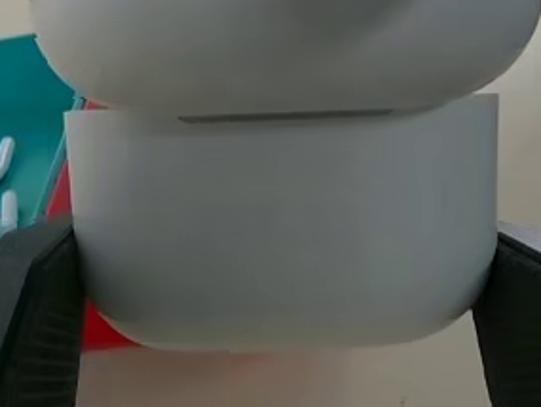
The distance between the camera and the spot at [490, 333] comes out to 3.6 inches.
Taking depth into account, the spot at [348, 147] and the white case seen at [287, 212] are 0.4 inches apart.
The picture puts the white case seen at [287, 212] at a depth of 3.3 inches.
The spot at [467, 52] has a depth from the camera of 2.9 inches.
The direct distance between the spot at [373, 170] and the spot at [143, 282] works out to 1.2 inches.
